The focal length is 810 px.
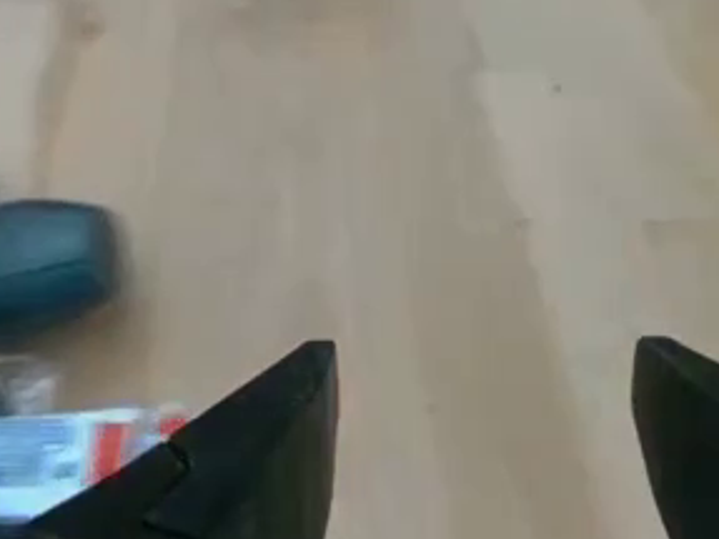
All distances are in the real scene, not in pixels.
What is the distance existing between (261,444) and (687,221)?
277 mm

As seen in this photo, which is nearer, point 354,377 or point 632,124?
point 354,377

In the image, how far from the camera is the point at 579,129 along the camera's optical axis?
347mm

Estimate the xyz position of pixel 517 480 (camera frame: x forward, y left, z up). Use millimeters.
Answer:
(255, -50, -66)

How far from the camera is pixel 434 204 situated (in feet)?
1.06

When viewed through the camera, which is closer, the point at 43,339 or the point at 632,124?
the point at 43,339

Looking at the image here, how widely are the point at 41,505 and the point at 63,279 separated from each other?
0.07 metres

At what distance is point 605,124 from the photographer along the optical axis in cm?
34.7

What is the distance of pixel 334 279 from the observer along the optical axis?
304mm

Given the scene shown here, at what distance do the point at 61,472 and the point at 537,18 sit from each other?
29.6 cm

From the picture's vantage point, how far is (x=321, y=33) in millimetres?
394

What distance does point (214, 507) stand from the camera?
64mm

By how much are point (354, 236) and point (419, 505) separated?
10.9cm

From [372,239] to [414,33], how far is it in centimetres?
13.0

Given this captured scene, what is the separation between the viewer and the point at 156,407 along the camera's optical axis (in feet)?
0.91

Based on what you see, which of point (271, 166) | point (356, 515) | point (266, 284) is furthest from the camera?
point (271, 166)

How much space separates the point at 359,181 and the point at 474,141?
0.05m

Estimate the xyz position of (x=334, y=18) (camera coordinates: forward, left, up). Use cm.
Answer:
(40.1, 1.2, 12.5)

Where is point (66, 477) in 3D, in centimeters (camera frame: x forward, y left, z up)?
(24.1, 8.4, -6.0)

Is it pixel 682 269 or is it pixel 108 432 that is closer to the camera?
pixel 108 432

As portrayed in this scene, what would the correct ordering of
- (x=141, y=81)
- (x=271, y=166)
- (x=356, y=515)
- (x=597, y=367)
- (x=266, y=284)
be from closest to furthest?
(x=356, y=515)
(x=597, y=367)
(x=266, y=284)
(x=271, y=166)
(x=141, y=81)

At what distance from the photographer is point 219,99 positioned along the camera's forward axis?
367 mm

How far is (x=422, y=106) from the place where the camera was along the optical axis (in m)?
0.36
